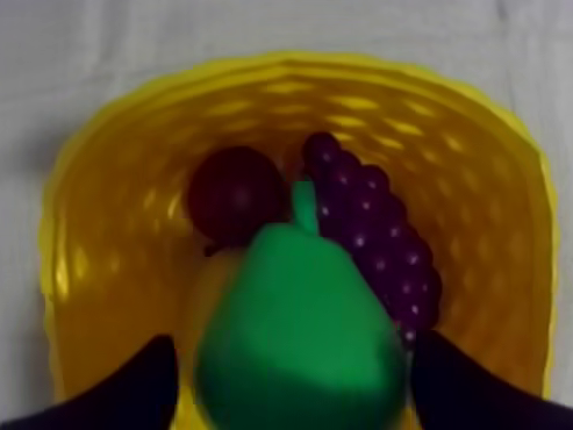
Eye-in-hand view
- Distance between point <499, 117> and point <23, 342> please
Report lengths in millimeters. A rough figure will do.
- 320 mm
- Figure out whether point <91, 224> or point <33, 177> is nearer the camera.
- point <91, 224>
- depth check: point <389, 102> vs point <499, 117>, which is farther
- point <389, 102>
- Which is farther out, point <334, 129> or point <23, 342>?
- point <23, 342>
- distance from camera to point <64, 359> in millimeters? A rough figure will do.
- 143 mm
